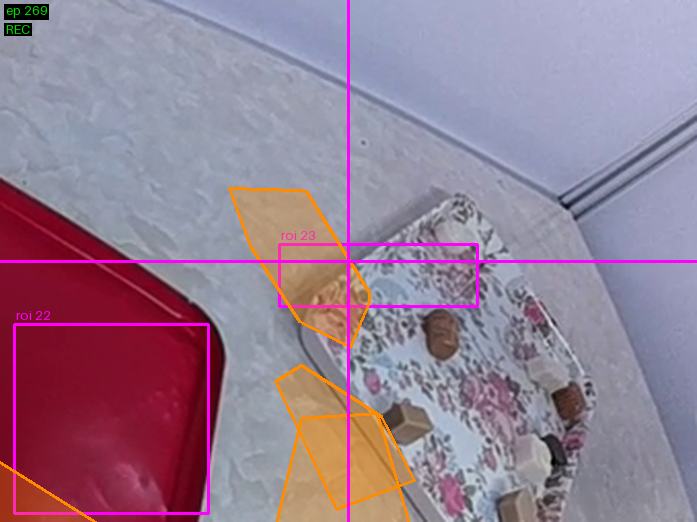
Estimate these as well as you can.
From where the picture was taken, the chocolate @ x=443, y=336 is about 46.0 centimetres away.
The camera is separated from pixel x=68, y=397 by 25.3 centimetres.
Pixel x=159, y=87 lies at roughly 40.7 centimetres from the camera.
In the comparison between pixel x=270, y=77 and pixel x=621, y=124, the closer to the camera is pixel x=270, y=77.
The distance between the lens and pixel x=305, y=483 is 32.1 centimetres.
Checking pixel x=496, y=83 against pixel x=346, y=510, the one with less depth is pixel x=346, y=510.
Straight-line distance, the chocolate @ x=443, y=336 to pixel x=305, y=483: 16.9 centimetres.
